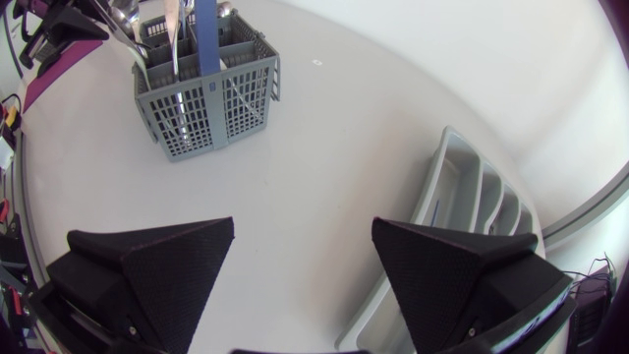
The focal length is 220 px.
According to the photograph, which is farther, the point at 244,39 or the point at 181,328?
the point at 244,39

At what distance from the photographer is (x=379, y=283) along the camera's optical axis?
18.9 cm

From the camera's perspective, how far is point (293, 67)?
401 millimetres

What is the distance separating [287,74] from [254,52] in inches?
5.91

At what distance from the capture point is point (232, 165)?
266 millimetres

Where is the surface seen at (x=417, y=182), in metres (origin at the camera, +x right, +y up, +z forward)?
(0.170, -0.026, 0.311)

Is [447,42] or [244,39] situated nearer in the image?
[244,39]

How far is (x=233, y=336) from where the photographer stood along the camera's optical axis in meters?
0.16

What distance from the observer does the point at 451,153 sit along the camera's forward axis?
326 mm

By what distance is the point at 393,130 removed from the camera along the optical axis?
36.1 cm

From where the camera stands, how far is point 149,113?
170 millimetres

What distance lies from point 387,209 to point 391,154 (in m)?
0.10

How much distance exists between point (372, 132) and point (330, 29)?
38.5cm

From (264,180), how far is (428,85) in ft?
1.63

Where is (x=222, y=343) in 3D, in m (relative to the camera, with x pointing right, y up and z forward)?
(-0.082, -0.176, 0.157)

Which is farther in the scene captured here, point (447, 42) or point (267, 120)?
point (447, 42)

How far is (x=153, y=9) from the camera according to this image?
0.52 meters
